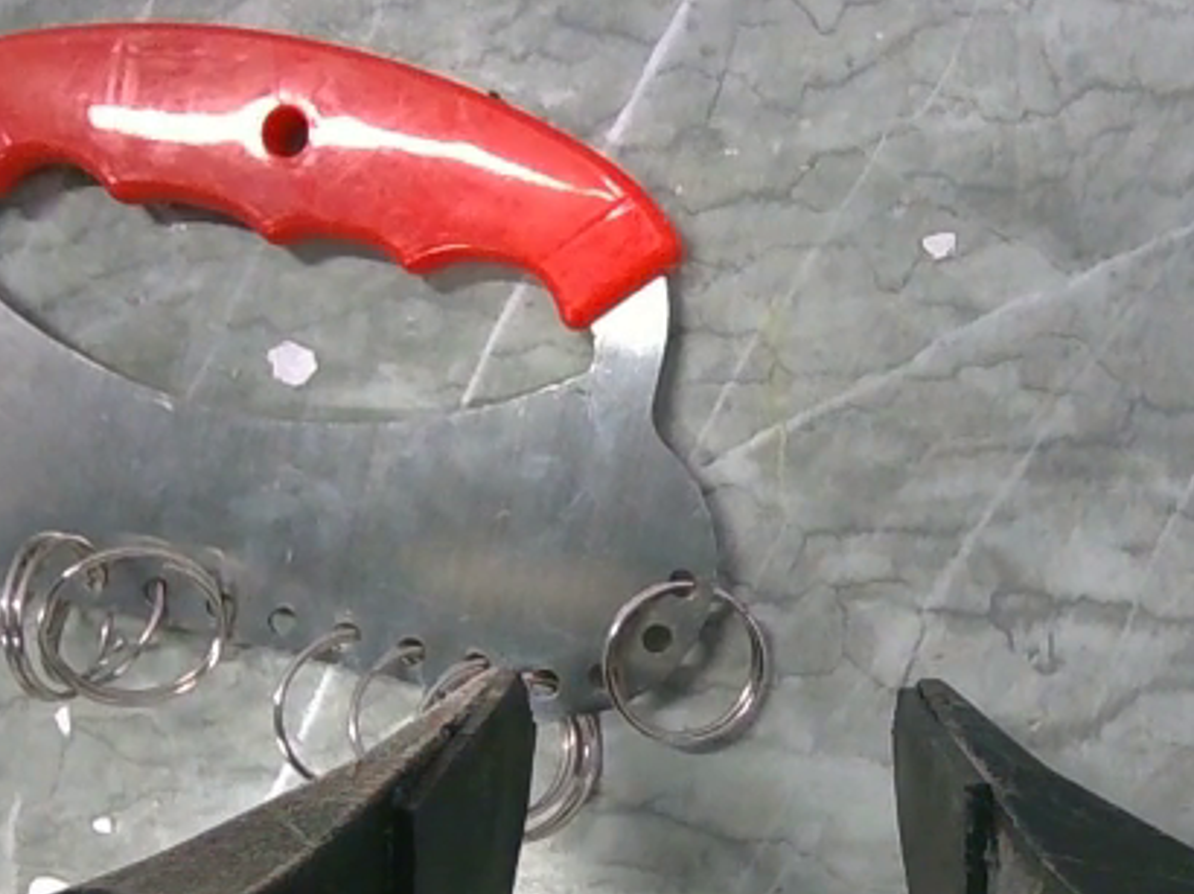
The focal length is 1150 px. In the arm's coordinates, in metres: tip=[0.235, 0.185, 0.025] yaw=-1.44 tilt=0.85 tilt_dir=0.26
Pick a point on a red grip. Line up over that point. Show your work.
Red grip: at (298, 135)
Going straight down, the gripper lands at: (752, 673)
Offset right in the picture: about -0.066 m
Offset up in the picture: about 0.078 m
Picture right, in the arm's axes = (cos(yaw), sin(yaw)) = (cos(-1.44), sin(-1.44)) = (0.130, -0.991)
Picture up, in the arm's axes = (-sin(yaw), cos(yaw)) = (0.991, 0.130)
Move = offset right * picture right + offset up * picture up = -0.066 * (0.130, -0.991) + 0.078 * (0.991, 0.130) = (0.069, 0.076) m
Goal = tip + move = (0.235, 0.185) + (0.069, 0.076) = (0.304, 0.261) m
Distance to move = sqrt(0.069^2 + 0.076^2) = 0.103 m
Lined up before the move (within 0.02 m)? 0.103 >= 0.02, so no
